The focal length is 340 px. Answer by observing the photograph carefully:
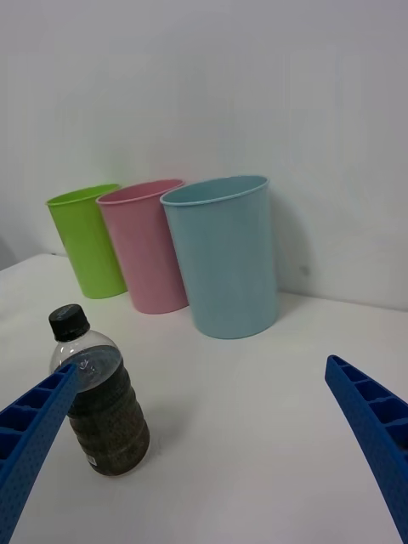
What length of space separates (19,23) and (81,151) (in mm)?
296

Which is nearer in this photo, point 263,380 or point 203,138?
point 263,380

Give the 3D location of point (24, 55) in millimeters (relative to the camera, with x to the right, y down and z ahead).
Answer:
(-413, -513, 773)

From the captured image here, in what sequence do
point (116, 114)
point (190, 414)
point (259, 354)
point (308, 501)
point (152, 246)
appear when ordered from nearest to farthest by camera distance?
point (308, 501) < point (190, 414) < point (259, 354) < point (152, 246) < point (116, 114)

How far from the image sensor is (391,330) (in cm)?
47.2

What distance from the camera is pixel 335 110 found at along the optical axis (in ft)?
1.479

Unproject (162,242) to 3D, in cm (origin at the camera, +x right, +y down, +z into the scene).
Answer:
(-6.4, -5.4, 57.3)

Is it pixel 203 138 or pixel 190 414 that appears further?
pixel 203 138

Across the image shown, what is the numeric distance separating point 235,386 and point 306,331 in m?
0.150

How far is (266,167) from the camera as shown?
54.4 centimetres

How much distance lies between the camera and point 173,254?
589mm

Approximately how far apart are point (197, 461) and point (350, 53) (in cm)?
51.4

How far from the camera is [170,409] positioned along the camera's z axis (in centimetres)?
41.4

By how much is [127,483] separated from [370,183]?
0.478 meters

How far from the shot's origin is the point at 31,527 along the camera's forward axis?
1.024 ft

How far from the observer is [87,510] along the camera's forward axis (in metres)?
0.317

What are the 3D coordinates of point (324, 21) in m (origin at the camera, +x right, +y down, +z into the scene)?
(0.156, -0.320, 0.417)

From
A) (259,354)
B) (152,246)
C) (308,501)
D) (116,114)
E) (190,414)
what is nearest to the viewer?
(308,501)

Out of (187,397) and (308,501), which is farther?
(187,397)

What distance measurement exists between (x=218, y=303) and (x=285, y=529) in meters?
0.282

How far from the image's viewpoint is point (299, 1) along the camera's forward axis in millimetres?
423

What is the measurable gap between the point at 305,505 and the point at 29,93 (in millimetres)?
988

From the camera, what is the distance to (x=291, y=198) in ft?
1.768
